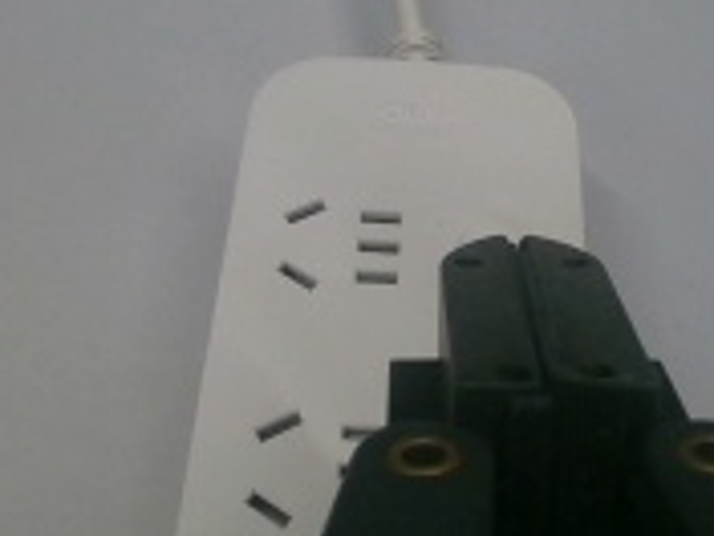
- If I'm looking through this camera, how far away is the spot at column 383, row 95?
- 7.1 inches
- How much extra depth does the spot at column 594, row 152 have over the power strip @ column 350, row 298?
- 2.1 inches
- Depth reading at the spot at column 192, row 391?
- 7.2 inches
- The spot at column 363, row 144 is how far from the camera?
- 6.9 inches
- If I'm looking through this camera, how far away is the spot at column 164, row 493?
- 6.8 inches
- The spot at column 582, row 67 and the spot at column 111, row 460: which of them is farther from the lens?
- The spot at column 582, row 67
